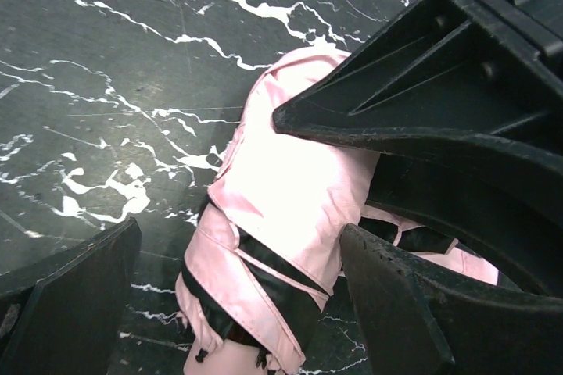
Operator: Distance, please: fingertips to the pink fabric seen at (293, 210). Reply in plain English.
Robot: The gap between the jaw tips and the pink fabric seen at (293, 210) is about 2.8 centimetres.
